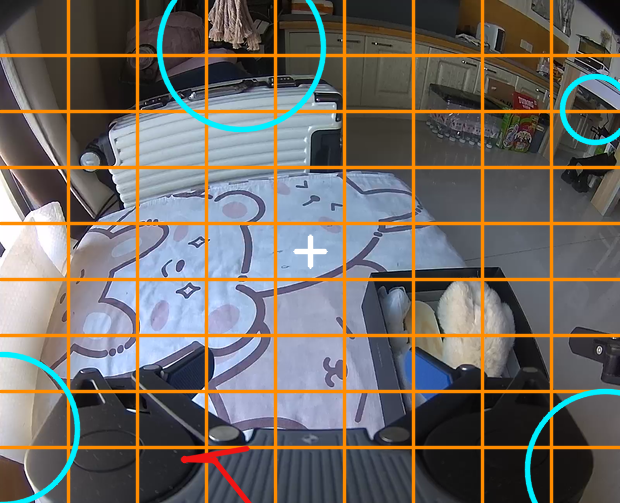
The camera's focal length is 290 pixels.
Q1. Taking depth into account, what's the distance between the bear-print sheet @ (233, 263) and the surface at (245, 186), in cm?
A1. 19.8

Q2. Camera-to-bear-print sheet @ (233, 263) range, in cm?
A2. 42.7

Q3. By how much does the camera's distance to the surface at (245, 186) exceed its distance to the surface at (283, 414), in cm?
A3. 24.9

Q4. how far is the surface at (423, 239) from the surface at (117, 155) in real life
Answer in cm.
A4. 59.3

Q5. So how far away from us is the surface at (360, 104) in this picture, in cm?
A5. 122.2

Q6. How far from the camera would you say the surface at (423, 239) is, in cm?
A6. 46.5

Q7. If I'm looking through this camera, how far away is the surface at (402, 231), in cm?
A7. 47.7

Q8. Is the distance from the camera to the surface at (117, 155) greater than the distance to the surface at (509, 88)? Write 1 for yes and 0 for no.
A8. 0

